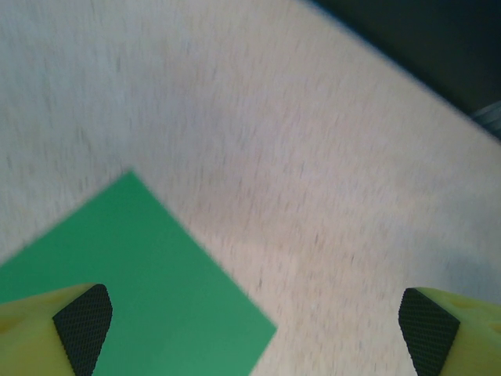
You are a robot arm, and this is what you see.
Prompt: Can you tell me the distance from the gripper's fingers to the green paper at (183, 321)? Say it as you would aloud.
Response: seventeen centimetres

